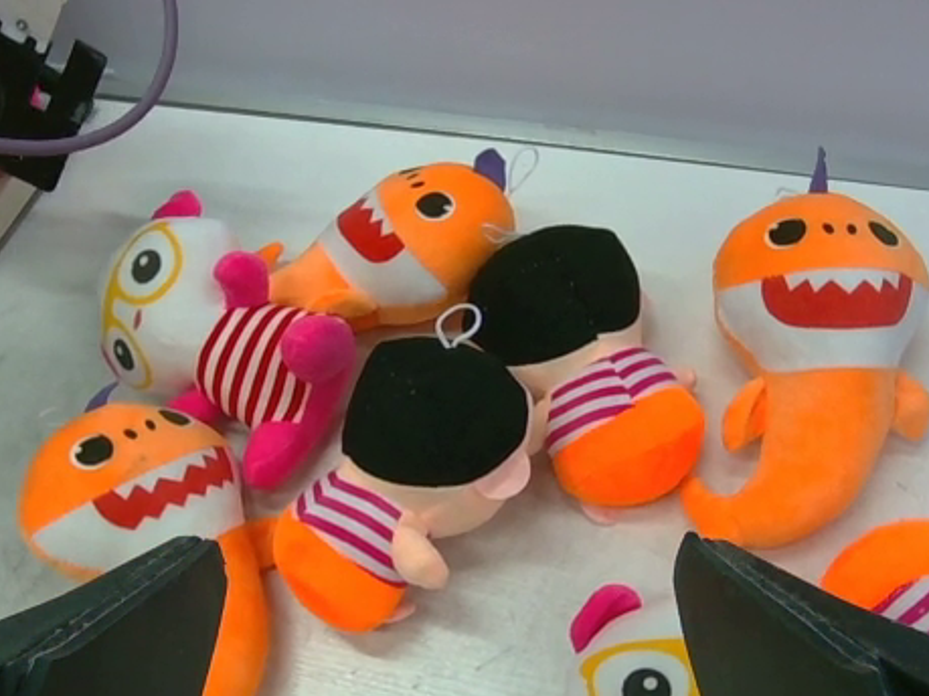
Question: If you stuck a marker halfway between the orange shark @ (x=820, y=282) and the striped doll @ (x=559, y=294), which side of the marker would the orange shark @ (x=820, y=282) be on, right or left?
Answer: right

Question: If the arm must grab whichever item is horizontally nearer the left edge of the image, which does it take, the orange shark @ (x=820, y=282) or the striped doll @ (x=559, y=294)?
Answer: the striped doll

